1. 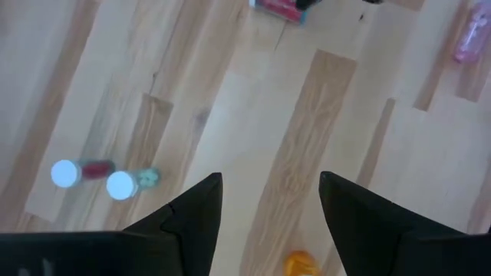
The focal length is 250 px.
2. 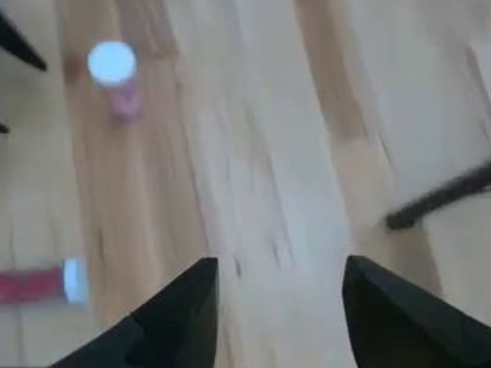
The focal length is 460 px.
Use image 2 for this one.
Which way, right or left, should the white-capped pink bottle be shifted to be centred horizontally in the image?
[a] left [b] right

b

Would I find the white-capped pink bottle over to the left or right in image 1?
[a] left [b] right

b

